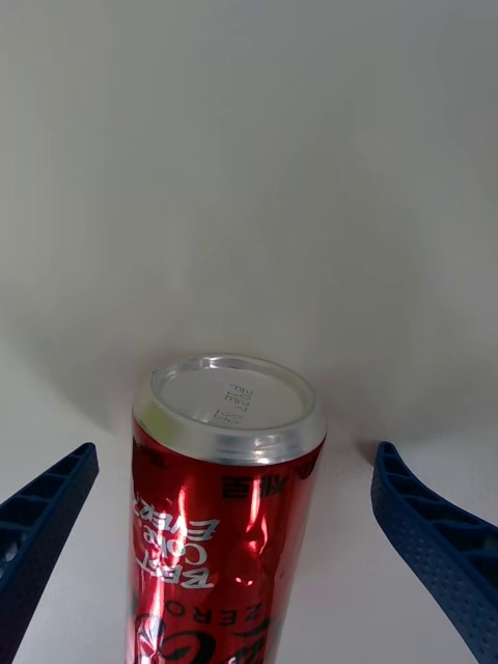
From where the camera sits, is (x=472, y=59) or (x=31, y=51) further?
(x=31, y=51)

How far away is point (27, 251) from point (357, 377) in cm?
11.9

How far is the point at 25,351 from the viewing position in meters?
0.153

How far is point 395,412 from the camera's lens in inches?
5.02

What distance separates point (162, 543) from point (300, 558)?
0.076m

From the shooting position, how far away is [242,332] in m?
0.131

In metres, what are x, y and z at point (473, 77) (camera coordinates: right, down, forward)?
(0.056, -0.063, 0.098)

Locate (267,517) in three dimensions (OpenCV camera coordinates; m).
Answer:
(0.005, 0.042, 0.095)

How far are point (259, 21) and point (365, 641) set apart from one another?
0.698 feet

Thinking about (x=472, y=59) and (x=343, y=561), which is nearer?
(x=472, y=59)

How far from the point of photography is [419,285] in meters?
0.115

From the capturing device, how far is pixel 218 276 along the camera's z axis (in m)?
0.128

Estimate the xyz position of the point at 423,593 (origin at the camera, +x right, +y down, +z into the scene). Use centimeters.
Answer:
(6.4, 9.3, 14.5)

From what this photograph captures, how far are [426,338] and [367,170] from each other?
0.166 feet

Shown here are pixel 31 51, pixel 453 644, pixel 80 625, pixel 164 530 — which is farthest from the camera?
pixel 80 625

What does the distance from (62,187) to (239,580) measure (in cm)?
12.6

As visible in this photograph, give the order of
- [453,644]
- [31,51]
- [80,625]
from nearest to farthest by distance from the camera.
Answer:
1. [31,51]
2. [453,644]
3. [80,625]

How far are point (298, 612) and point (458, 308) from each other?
0.436 ft

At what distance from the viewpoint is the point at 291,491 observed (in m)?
0.098

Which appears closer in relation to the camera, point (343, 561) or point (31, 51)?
point (31, 51)

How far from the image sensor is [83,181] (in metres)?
0.128

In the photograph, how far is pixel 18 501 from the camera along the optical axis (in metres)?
0.107

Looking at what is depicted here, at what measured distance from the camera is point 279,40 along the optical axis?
0.345 feet
